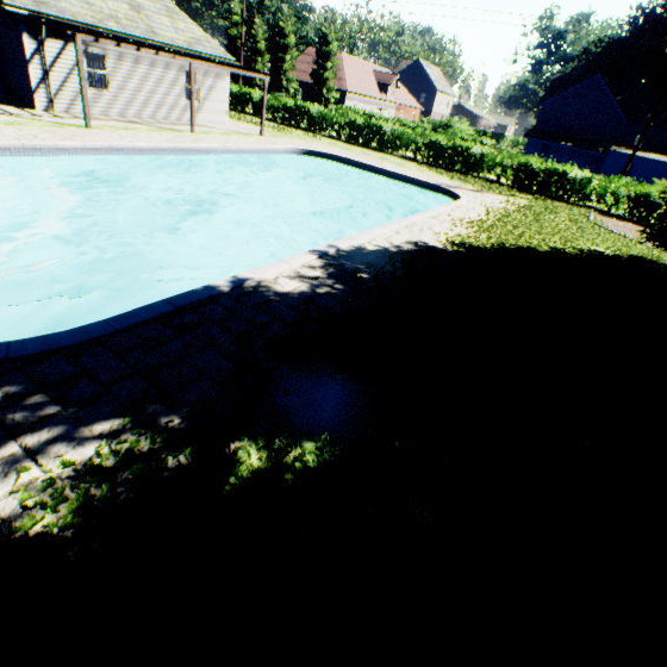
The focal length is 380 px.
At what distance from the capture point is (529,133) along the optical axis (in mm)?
47833

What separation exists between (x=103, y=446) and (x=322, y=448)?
188 cm

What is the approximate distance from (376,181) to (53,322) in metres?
16.7

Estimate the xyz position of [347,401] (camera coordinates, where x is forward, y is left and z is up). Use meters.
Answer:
(4.32, -0.16, -0.76)

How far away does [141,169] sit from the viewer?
46.8 ft

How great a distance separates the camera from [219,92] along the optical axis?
22.0 metres

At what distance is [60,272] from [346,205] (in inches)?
608

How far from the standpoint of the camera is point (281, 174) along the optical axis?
2057 centimetres

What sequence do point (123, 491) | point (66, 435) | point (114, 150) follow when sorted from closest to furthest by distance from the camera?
1. point (123, 491)
2. point (66, 435)
3. point (114, 150)

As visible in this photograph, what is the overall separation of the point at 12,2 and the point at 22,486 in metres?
19.3

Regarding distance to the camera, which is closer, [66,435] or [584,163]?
[66,435]

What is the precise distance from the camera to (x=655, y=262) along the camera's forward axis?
41.4ft

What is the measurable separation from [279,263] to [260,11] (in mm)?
60372

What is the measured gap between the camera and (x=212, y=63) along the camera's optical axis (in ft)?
59.4

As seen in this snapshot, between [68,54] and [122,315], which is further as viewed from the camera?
[68,54]

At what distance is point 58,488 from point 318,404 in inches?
90.8

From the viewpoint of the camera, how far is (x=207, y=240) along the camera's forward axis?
1390cm

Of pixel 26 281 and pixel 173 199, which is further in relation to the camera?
pixel 173 199

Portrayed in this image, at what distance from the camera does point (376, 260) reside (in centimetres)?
834

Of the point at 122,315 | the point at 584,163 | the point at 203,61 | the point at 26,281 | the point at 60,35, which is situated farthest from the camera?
the point at 584,163

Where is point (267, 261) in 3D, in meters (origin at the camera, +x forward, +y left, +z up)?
(13.30, 2.30, 2.54)

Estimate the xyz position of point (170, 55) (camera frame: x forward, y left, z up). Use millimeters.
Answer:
(15942, 6917, 11867)

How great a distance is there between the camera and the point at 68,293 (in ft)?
29.7
